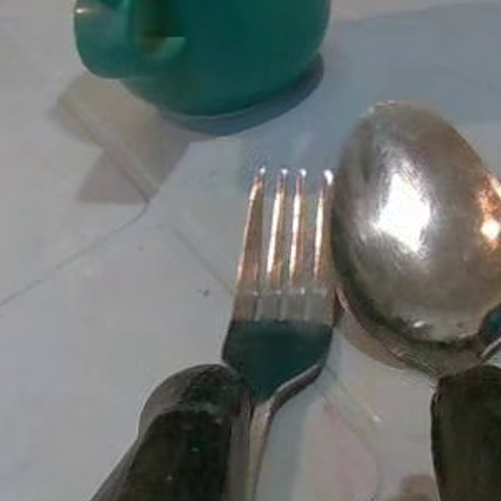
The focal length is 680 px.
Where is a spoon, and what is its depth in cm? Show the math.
Position in the image: (428, 235)
Opposite edges: (344, 305), (495, 175)
Size in pixels = sqrt((495 - 344)**2 + (305 - 175)**2) = 199 px
Actual size ~ 3.9 cm
Distance from the camera = focal length * actual size / size in pixels = 680 * 3.9 / 199 = 13.3 cm
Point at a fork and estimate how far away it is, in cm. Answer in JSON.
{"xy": [283, 285], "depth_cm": 14.5}
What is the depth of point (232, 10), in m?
0.183
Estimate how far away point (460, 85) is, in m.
0.200
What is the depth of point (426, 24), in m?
0.231
